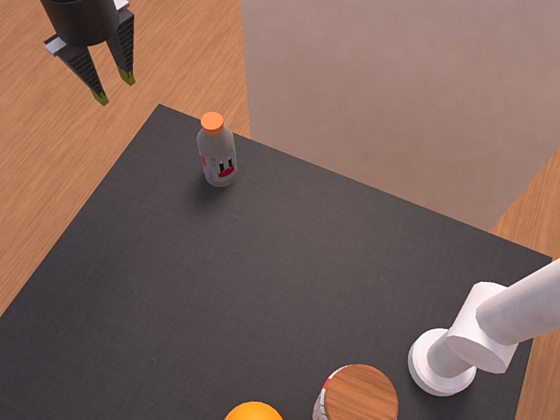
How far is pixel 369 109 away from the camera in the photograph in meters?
1.149

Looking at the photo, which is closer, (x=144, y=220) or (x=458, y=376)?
(x=458, y=376)

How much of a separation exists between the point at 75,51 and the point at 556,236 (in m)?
1.619

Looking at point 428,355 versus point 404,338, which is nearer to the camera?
point 428,355

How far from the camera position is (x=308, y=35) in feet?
3.435

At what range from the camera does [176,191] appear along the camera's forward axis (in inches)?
31.49

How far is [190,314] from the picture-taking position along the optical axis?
708mm

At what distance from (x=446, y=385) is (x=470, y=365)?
0.256 ft

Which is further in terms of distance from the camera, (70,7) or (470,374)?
(470,374)

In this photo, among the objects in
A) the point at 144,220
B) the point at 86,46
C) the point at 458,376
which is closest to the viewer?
the point at 86,46

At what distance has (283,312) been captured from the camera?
2.328ft

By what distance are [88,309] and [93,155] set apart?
47.80 inches

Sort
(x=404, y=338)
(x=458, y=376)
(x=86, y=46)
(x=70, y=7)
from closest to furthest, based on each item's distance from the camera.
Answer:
(x=70, y=7), (x=86, y=46), (x=458, y=376), (x=404, y=338)

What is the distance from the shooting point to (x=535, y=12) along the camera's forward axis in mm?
799

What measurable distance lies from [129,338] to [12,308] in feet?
0.565

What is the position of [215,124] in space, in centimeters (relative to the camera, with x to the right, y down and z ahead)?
(-8.7, -11.5, 69.6)

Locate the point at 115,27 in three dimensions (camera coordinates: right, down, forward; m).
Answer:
(-0.164, -0.182, 0.513)

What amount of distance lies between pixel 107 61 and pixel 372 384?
1.851 metres

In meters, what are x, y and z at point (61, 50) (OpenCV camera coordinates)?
(-0.216, -0.158, 0.508)

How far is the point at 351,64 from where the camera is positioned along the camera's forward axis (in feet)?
3.476

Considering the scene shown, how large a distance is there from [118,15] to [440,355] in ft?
1.681

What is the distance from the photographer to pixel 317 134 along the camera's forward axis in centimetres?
131.3

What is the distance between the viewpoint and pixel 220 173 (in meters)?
0.769
